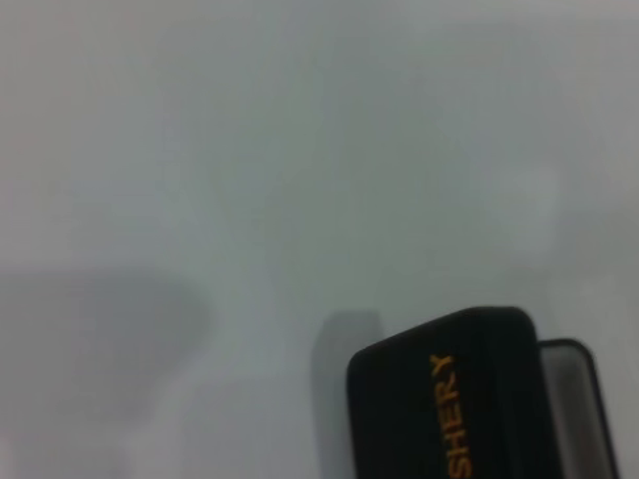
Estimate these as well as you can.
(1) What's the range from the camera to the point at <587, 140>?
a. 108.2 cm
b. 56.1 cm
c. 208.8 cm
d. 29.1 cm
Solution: d
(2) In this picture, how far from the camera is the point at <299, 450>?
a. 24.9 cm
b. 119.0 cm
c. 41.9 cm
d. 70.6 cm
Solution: a
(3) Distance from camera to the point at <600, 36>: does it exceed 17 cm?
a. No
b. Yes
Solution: b
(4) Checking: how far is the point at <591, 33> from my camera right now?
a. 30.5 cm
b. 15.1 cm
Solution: a
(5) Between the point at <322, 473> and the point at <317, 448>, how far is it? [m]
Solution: 0.008 m.
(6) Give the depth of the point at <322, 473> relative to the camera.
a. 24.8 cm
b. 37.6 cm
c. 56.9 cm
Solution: a
